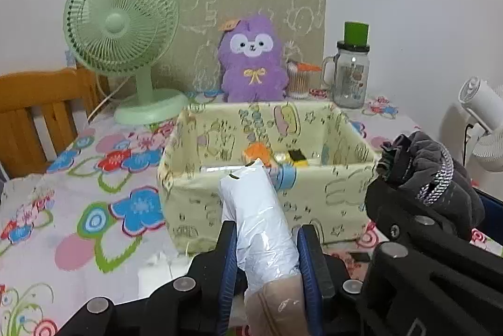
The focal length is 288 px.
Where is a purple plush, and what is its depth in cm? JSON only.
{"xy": [253, 59], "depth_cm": 56.6}
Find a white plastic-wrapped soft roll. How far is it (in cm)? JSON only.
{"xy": [258, 228], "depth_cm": 11.2}
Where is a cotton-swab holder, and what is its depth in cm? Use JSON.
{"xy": [301, 80], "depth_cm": 62.9}
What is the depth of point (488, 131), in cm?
64.9
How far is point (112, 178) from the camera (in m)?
0.379
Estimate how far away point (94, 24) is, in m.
0.382
